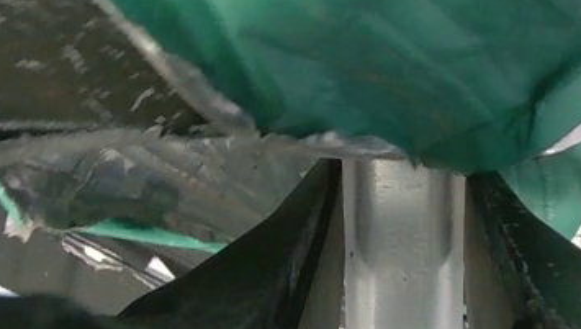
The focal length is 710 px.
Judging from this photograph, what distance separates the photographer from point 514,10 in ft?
0.243

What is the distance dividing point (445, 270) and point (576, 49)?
2.48 inches

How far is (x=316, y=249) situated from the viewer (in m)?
0.099

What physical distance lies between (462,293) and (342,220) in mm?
29

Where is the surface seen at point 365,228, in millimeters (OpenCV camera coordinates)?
(14, 11, 130)

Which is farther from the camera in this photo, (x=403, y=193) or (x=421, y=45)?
(x=403, y=193)

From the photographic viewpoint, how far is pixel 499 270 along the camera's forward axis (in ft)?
0.286

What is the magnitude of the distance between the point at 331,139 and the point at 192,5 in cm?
2.3

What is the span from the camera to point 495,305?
0.255 ft

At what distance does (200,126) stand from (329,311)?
0.041 meters

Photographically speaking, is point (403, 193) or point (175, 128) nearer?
point (175, 128)

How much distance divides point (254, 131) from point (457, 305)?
7.1cm

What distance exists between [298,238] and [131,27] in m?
0.043

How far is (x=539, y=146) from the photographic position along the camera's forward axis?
0.084m

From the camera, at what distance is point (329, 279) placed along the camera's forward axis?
10.9 centimetres

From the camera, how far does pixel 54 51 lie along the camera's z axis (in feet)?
0.224

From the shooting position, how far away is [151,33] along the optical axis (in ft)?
0.218

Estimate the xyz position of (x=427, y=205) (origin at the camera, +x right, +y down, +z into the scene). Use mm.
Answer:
(25, 7, 127)

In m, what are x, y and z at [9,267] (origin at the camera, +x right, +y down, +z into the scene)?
(-0.180, 0.065, 0.507)

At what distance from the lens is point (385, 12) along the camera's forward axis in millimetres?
72
